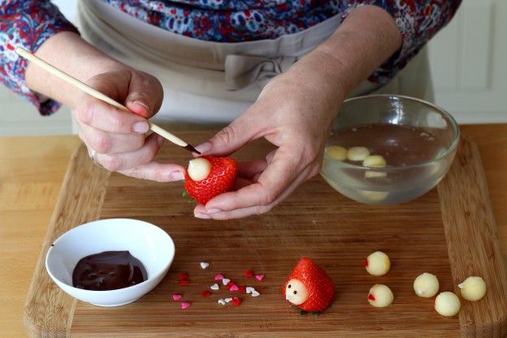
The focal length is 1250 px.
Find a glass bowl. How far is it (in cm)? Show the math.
Pixel: (393, 140)
Edges: (322, 166), (458, 131)
Size in pixels = sqrt((458 - 322)^2 + (166 - 131)^2) = 140 px
Physical size ≈ 13.6 cm
Depth = focal length * physical size / size in pixels = 1250 * 13.6 / 140 = 121.4 cm
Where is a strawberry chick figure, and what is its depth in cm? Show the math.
Pixel: (309, 287)
Edges: (297, 262), (321, 311)
Size in pixels = sqrt((321 - 297)^2 + (311 - 262)^2) = 55 px
Physical size ≈ 4.4 cm
Depth = focal length * physical size / size in pixels = 1250 * 4.4 / 55 = 100.0 cm
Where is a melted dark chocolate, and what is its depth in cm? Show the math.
Pixel: (108, 271)
Edges: (72, 275), (144, 268)
Size in pixels = sqrt((144 - 72)^2 + (275 - 268)^2) = 72 px
Physical size ≈ 6.0 cm
Depth = focal length * physical size / size in pixels = 1250 * 6.0 / 72 = 104.2 cm
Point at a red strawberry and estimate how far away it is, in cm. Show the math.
Pixel: (213, 179)
Edges: (190, 195), (236, 162)
Size in pixels = sqrt((236 - 190)^2 + (195 - 162)^2) = 57 px
Physical size ≈ 4.7 cm
Depth = focal length * physical size / size in pixels = 1250 * 4.7 / 57 = 103.1 cm
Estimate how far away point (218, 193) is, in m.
1.050
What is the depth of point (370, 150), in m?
1.203
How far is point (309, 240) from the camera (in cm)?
110.9
